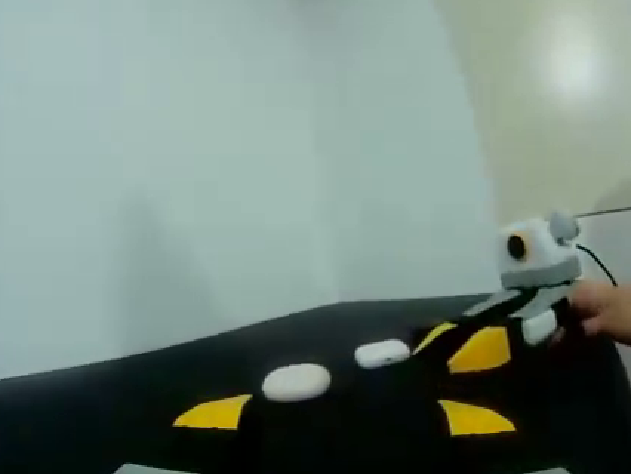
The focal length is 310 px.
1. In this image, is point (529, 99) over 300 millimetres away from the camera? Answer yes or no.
Yes
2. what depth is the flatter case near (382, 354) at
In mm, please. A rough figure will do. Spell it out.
Three hundred twenty-three millimetres
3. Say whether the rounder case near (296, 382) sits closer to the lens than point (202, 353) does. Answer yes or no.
Yes
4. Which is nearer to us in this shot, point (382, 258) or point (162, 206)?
Point (162, 206)
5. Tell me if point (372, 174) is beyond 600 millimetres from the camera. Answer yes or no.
Yes
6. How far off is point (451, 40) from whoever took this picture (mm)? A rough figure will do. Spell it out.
Six hundred sixty-six millimetres
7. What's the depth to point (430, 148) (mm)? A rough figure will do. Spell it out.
Seven hundred thirty-nine millimetres
